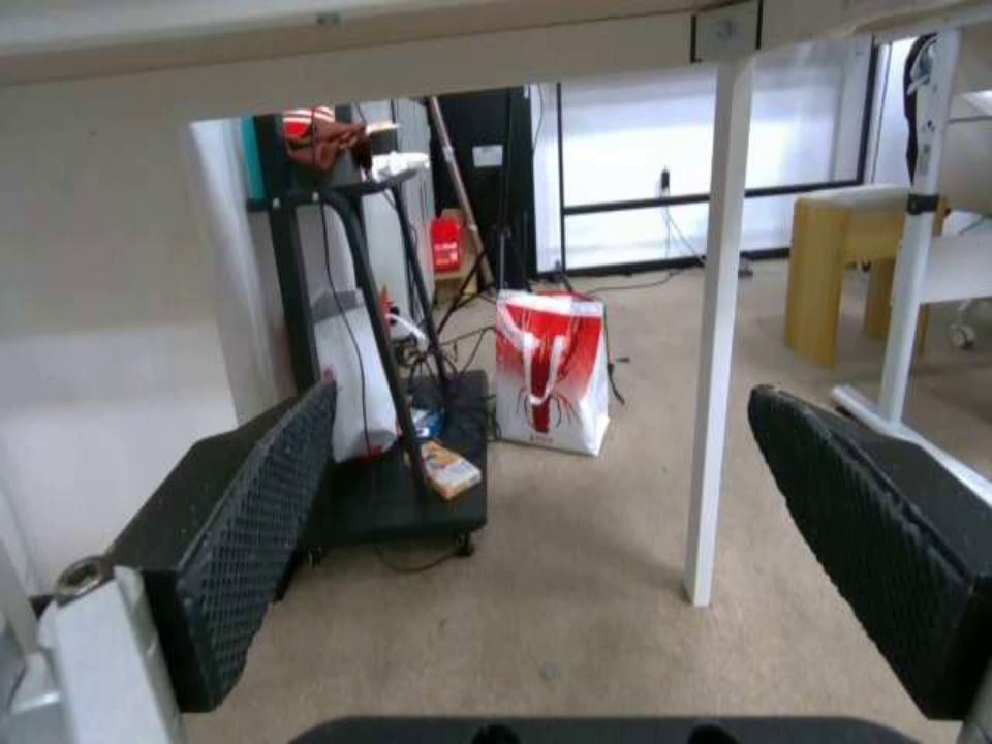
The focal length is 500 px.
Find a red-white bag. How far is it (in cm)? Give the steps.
Position in the image: (553, 385)
Edges: (496, 371), (607, 374)
Apparent span = sqrt((607 - 496)**2 + (374 - 371)**2) = 111 px
True span ~ 29.3 cm
Depth = focal length * true span / apparent span = 500 * 29.3 / 111 = 132.0 cm
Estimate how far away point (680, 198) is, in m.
2.624
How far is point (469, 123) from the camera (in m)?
2.645
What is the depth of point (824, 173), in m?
2.838
